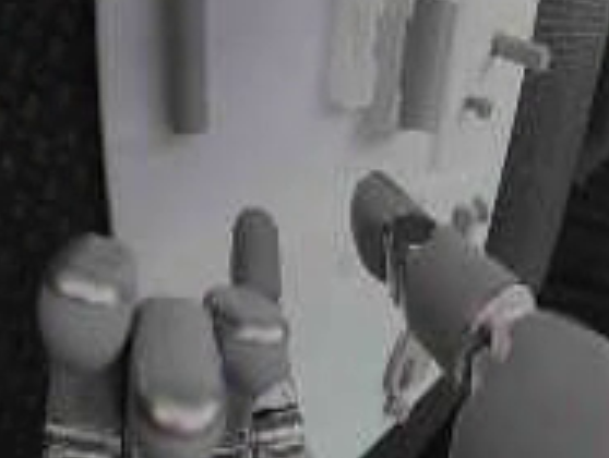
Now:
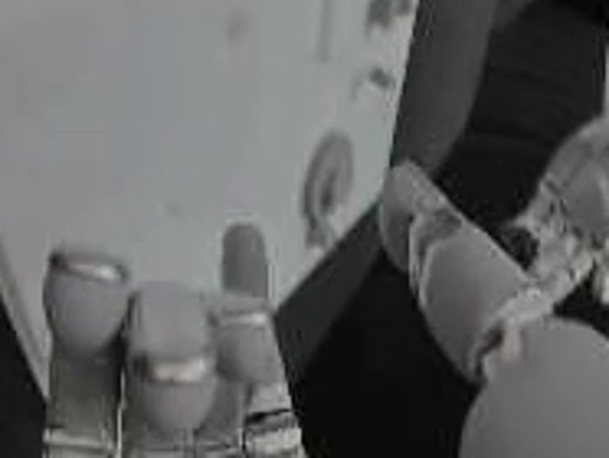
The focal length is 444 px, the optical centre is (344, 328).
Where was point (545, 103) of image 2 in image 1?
out of view
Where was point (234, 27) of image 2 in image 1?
[339, 260]
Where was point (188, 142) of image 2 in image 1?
[297, 347]
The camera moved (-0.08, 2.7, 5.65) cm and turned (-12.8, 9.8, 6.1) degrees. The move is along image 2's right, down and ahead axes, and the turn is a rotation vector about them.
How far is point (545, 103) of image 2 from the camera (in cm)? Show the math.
Same point in image 1: out of view, so can't triangulate
Estimated depth ≈ 166.5 cm
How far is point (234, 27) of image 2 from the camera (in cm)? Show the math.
Same point in image 1: (339, 260)
Lens distortion: too large to triangulate
Estimated depth ≈ 18.6 cm
